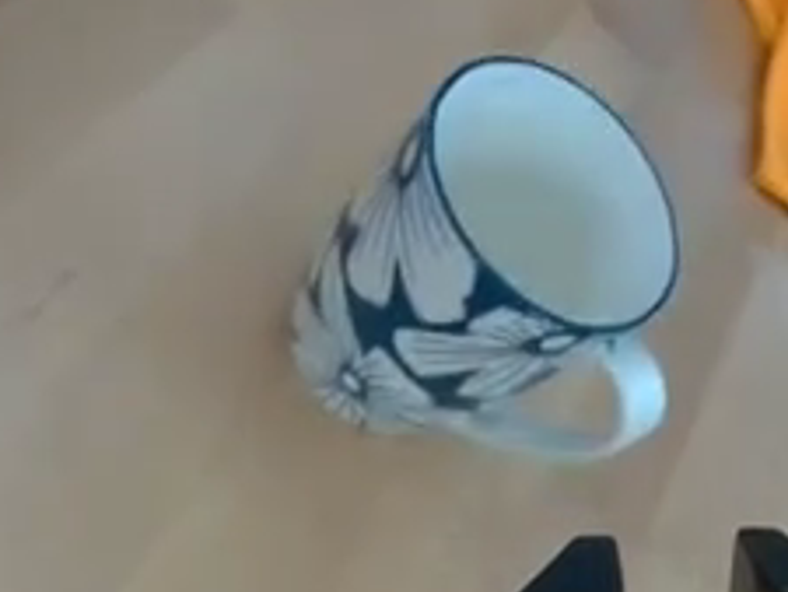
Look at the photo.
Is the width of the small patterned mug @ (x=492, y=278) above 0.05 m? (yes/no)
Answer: yes
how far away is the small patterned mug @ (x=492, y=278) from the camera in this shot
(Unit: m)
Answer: 0.282
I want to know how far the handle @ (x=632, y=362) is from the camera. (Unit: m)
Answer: 0.307
